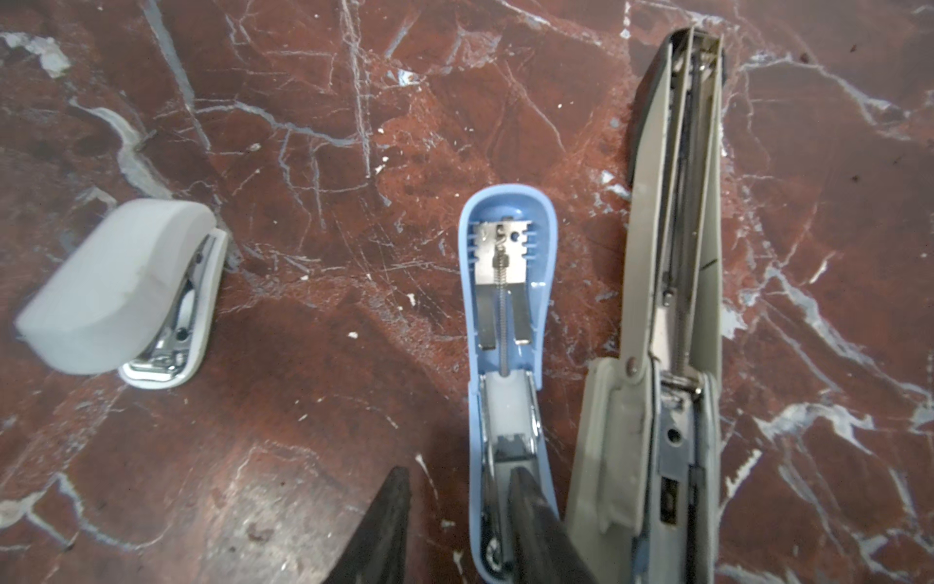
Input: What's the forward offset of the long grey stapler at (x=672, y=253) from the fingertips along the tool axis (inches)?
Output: roughly 1.7 in
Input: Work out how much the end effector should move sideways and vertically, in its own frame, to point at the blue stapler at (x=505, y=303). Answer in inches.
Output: right 0.7 in, up 1.5 in
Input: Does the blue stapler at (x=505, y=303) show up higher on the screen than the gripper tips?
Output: yes
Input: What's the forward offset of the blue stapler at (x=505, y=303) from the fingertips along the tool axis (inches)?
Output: roughly 1.2 in
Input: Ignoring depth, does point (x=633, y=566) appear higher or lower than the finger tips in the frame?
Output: lower
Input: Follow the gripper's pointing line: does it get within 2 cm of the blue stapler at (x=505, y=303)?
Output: no
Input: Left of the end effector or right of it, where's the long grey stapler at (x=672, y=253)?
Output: right
